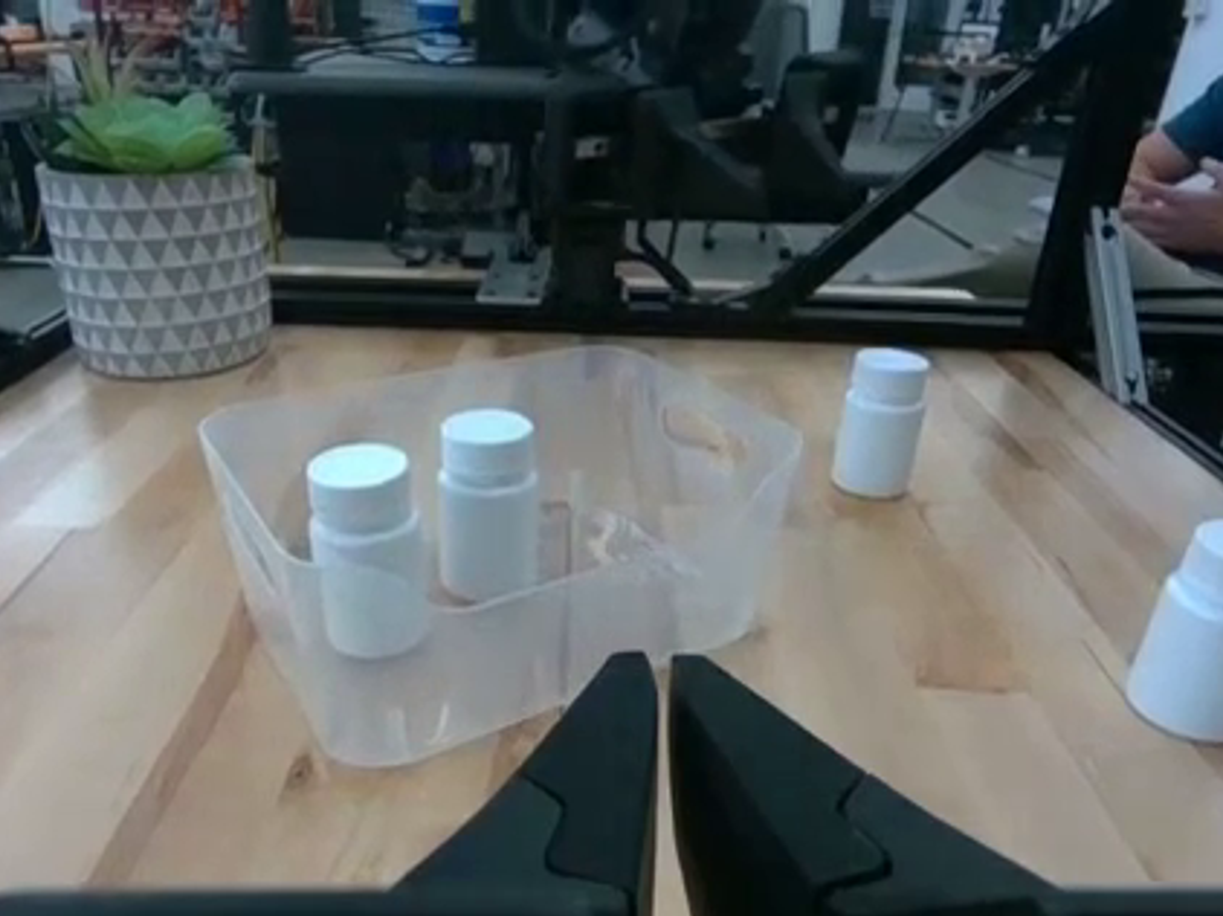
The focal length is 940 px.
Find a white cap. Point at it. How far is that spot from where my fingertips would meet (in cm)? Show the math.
Where the fingertips would meet: pixel (663, 696), depth: about 11.0 cm
White cap: pixel (357, 479), depth: about 31.6 cm
Ahead = object depth - fingertip depth = 31.6 - 11.0 = 20.6 cm
Right of the fingertips: about -8.3 cm
Down from the fingertips: about -3.7 cm
Distance = sqrt(ahead^2 + right^2 + down^2) = sqrt(20.6^2 + (-8.3)^2 + (-3.7)^2) = 22.5 cm
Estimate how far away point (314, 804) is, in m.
0.30
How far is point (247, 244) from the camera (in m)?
0.64
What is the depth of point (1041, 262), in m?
0.73
